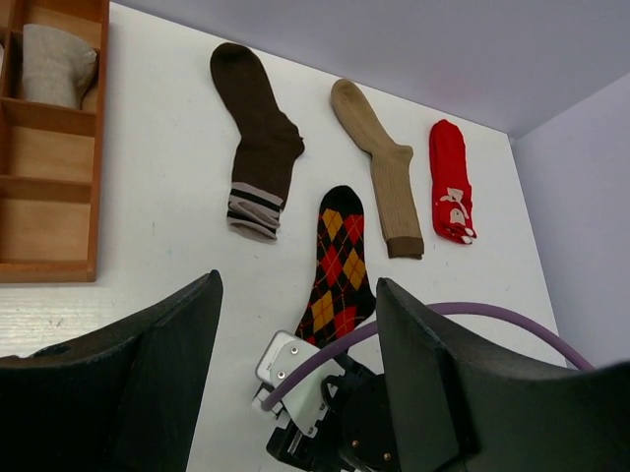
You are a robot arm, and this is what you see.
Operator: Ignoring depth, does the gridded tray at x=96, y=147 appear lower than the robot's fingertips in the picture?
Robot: No
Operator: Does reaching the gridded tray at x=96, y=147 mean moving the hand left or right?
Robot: Left
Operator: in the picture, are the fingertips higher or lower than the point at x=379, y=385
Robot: Higher
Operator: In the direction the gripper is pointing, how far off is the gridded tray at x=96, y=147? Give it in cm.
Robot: About 24.6 centimeters
